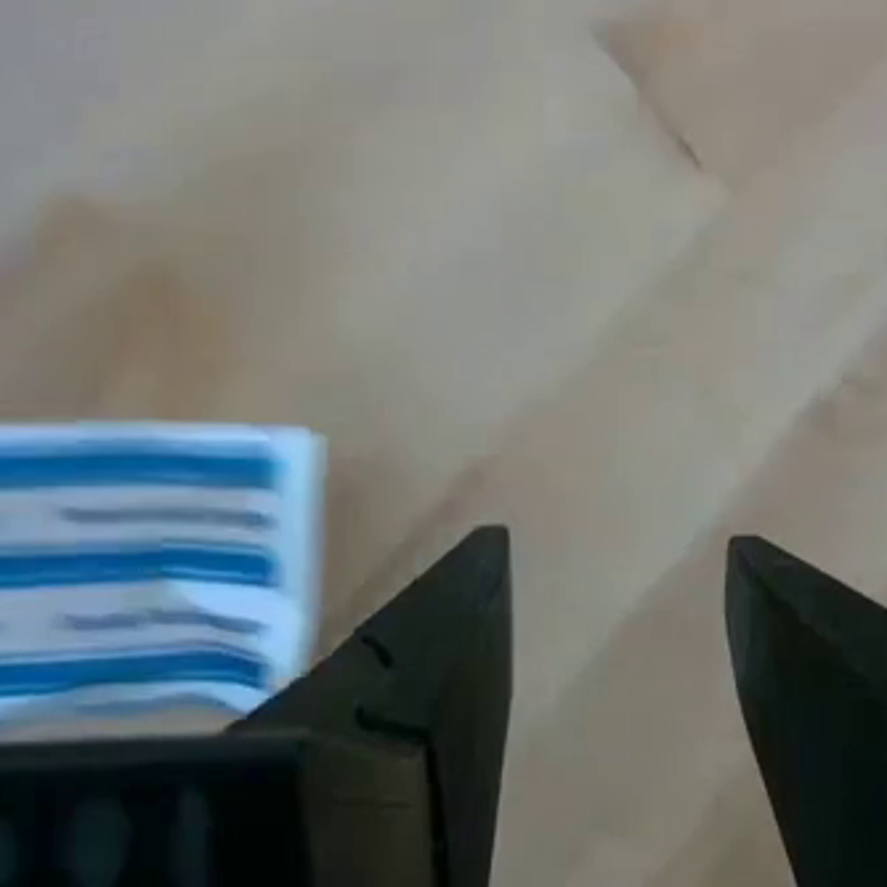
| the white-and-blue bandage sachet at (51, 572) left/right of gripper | left |
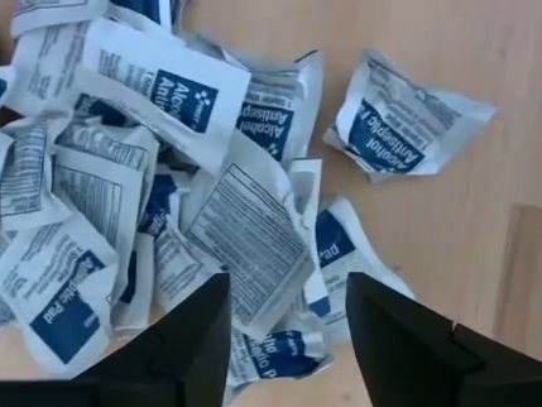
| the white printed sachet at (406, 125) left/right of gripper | right |
